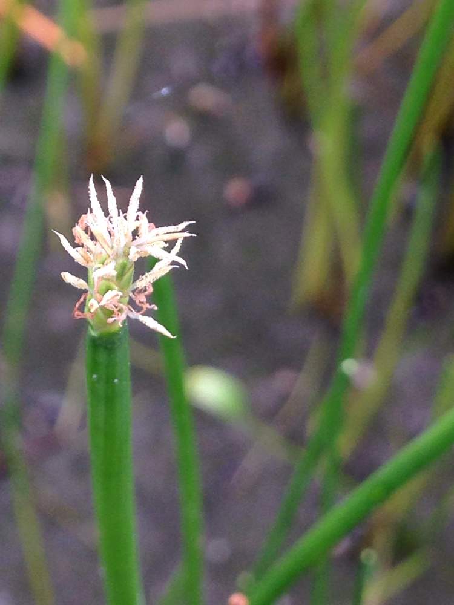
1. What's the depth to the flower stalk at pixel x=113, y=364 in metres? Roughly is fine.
0.09
